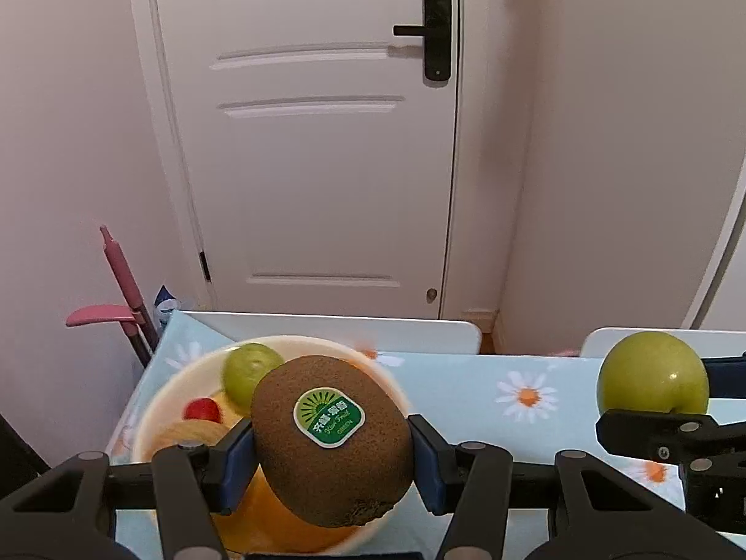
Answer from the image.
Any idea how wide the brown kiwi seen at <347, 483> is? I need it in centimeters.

Around 4.6 cm, I'd say.

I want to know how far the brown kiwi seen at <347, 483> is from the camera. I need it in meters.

About 0.123 m.

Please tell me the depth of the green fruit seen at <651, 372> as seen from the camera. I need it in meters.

Roughly 0.149 m from the viewpoint.

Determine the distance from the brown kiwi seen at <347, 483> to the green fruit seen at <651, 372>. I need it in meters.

Around 0.127 m.

